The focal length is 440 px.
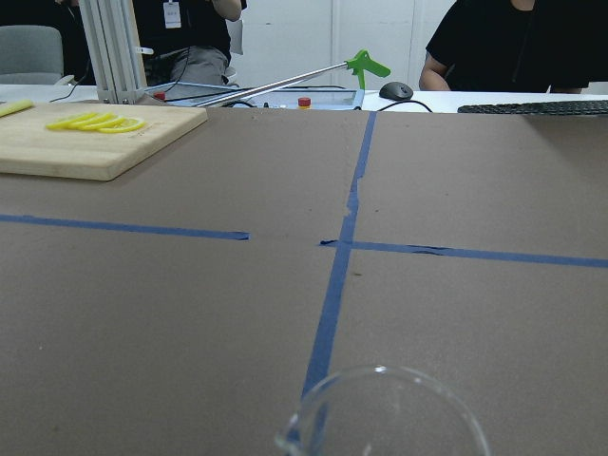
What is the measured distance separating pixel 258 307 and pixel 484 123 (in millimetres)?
474

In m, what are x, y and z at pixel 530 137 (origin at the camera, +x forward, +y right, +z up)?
(0.539, 0.277, 0.110)

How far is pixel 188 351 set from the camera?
22.7 centimetres

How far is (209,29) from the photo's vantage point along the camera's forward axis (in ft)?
5.373

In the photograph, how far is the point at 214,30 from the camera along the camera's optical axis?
1651 millimetres

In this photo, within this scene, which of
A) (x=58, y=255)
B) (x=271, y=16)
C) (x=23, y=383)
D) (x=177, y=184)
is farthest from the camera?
(x=271, y=16)

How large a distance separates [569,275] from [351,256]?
0.456 ft

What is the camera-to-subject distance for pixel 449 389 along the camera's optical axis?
20.2 cm

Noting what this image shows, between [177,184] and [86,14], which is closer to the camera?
[177,184]

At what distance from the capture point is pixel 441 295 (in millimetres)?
264

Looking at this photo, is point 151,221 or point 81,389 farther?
point 151,221

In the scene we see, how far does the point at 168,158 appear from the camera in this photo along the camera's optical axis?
0.490 m

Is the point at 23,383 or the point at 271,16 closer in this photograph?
the point at 23,383

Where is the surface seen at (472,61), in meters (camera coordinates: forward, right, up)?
(1.463, 0.558, 0.552)

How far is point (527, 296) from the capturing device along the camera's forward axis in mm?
262

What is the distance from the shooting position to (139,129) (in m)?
0.529

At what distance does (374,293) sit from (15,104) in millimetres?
616

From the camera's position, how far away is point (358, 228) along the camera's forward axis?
0.341m

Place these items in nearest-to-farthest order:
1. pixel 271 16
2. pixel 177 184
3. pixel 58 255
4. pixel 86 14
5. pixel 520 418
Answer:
pixel 520 418
pixel 58 255
pixel 177 184
pixel 86 14
pixel 271 16

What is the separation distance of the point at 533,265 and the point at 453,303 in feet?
0.248

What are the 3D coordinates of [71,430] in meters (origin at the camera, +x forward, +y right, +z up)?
(0.186, -0.099, -0.087)

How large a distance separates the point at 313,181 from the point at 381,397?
0.840ft

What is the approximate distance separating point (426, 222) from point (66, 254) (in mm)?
268
